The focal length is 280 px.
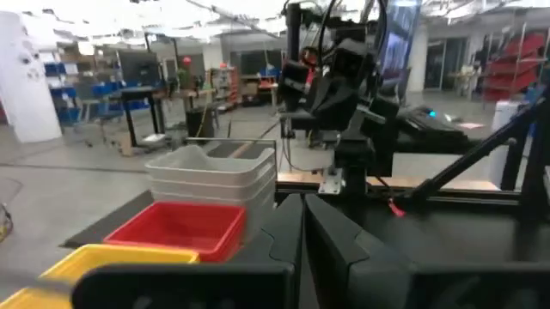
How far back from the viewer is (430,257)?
1.508ft

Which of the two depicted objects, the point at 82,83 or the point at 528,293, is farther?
the point at 82,83

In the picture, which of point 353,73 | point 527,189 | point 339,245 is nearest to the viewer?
point 339,245

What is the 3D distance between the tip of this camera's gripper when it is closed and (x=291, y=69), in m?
0.372

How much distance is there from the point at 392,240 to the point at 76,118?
202.57 inches

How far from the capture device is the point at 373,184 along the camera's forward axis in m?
0.711

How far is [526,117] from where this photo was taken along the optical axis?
21.72 inches

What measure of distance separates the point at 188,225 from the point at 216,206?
0.063 metres

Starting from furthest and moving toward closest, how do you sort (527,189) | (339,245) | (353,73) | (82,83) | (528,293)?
1. (82,83)
2. (527,189)
3. (353,73)
4. (339,245)
5. (528,293)

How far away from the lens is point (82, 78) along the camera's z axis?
14.029ft

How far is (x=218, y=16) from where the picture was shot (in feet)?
14.444

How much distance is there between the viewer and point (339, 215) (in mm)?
82

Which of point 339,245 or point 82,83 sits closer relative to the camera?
point 339,245

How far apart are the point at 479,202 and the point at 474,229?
0.117 meters

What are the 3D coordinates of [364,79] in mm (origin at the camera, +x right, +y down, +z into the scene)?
(136, -121, 431)

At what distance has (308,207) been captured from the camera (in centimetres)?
9.0

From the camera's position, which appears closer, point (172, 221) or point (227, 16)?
point (172, 221)

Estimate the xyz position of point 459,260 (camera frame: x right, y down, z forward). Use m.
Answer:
(0.297, 0.169, 0.448)

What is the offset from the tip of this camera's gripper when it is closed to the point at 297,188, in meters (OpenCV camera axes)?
(0.043, 0.062, 0.613)

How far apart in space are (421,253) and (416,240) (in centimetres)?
3.7

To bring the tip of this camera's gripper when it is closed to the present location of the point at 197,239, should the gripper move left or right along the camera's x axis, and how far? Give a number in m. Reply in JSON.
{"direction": "left", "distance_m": 0.143}

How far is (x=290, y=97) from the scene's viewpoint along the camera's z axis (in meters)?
0.461

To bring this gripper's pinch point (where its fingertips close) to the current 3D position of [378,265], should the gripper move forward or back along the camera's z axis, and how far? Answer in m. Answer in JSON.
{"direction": "back", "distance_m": 0.054}

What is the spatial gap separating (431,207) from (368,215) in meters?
0.154

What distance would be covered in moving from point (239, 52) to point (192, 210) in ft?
14.796

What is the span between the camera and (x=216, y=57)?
455.4 centimetres

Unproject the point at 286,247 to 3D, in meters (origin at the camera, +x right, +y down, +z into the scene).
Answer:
(0.002, 0.021, 0.063)
